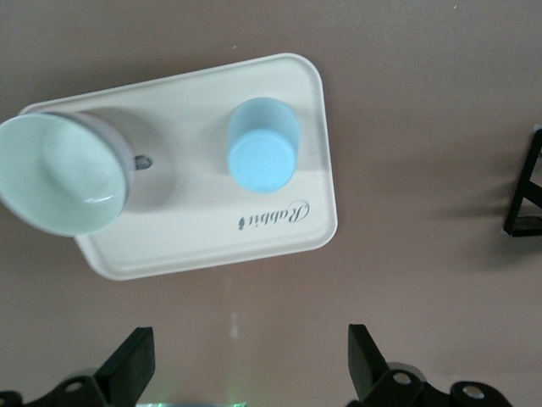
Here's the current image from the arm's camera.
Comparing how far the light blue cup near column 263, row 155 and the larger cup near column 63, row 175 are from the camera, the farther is the larger cup.
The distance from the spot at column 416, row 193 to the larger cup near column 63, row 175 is 39 centimeters.
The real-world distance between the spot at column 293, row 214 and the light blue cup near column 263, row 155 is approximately 14 centimeters.
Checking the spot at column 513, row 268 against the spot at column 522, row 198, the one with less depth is the spot at column 522, row 198.
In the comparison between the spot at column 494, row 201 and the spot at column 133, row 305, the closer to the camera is the spot at column 494, row 201.
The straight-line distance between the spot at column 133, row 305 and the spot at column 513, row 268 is 52 centimeters.
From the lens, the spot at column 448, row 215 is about 39 centimeters away.
